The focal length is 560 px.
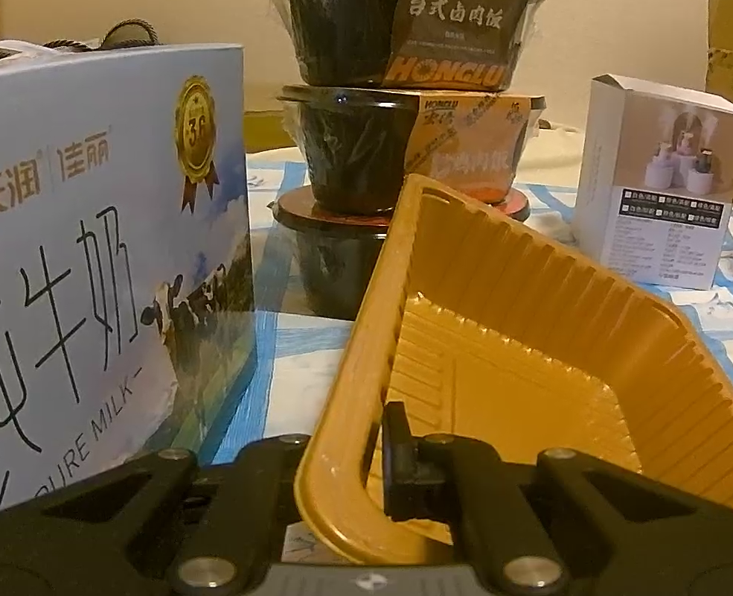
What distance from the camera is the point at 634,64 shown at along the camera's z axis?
118.2cm

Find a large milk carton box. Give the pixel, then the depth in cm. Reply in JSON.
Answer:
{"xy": [14, 267], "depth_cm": 11.7}

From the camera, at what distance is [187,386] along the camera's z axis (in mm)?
239

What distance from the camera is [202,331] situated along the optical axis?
9.90 inches

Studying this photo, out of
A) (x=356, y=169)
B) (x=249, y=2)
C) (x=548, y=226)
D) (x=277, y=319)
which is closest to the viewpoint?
(x=356, y=169)

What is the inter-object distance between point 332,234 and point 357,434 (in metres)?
0.27

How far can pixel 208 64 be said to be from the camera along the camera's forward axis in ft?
0.75

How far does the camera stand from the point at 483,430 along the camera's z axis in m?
0.24

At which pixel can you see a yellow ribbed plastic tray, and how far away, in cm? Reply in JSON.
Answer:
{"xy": [535, 342], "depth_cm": 34.2}

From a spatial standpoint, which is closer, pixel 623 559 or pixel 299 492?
pixel 623 559

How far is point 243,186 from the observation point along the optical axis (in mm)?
297

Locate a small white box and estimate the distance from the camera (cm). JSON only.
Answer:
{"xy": [661, 178], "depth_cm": 44.8}

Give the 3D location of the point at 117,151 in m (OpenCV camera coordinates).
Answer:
(-0.080, -0.046, 0.161)

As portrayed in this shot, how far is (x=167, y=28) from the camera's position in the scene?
3.572 feet

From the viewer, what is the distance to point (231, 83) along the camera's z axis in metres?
0.26

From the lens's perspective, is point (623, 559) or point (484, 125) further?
point (484, 125)

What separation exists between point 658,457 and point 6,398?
0.949 feet

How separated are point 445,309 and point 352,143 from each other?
12.1 centimetres

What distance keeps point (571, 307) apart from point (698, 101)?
0.27 meters

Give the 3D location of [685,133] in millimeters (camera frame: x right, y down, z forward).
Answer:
(289, -146, 425)
